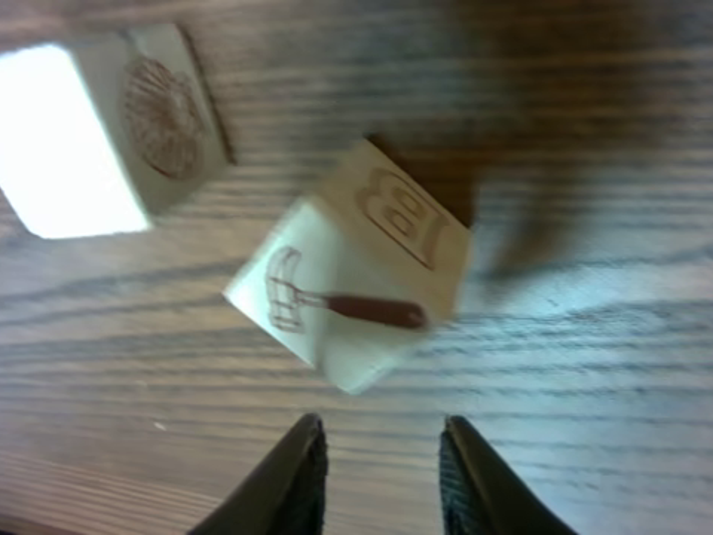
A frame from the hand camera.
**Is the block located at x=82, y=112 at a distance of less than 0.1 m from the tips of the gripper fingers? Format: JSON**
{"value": true}

